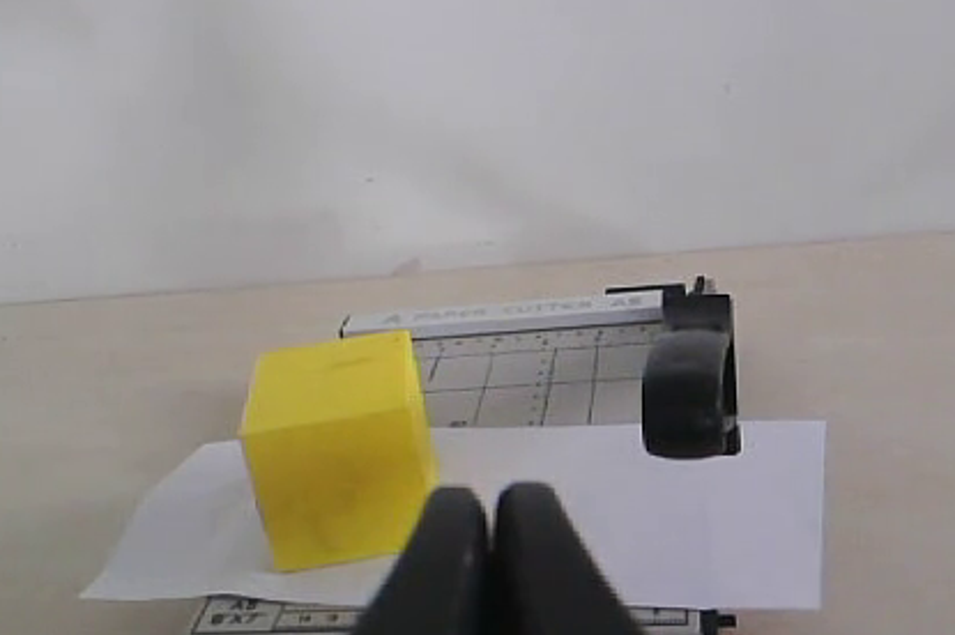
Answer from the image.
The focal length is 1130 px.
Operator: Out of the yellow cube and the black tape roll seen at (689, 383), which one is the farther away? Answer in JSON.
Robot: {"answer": "yellow cube"}
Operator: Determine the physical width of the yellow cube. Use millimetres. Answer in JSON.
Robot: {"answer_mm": 63}
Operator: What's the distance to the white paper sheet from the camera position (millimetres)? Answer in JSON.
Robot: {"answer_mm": 387}
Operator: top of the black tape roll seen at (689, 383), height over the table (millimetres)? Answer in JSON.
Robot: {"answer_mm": 168}
